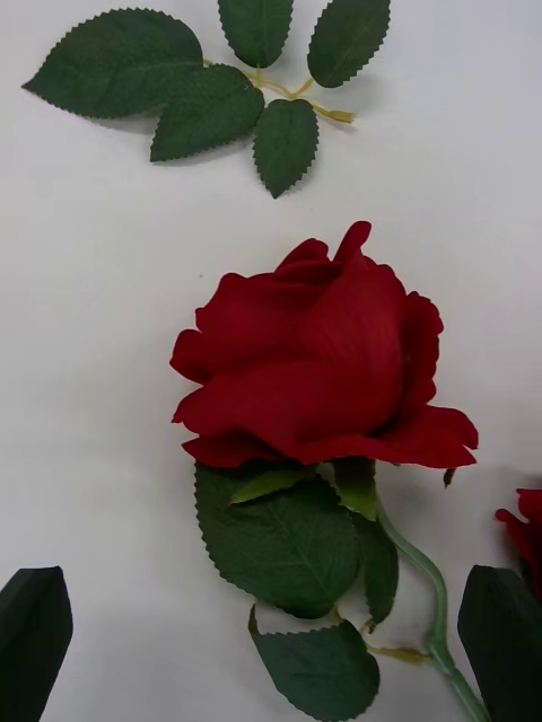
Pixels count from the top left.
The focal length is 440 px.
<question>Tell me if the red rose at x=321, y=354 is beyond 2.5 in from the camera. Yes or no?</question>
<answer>yes</answer>
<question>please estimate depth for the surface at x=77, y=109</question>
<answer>7.4 in</answer>
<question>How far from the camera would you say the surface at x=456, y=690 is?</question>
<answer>6.1 in</answer>
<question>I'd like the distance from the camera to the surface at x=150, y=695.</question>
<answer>5.6 in</answer>
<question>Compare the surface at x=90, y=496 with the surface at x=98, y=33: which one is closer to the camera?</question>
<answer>the surface at x=90, y=496</answer>
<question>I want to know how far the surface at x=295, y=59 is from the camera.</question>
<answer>8.2 in</answer>
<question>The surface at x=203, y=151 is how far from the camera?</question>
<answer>7.6 in</answer>
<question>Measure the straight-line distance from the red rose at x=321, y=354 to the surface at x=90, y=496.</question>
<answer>4.0 in</answer>
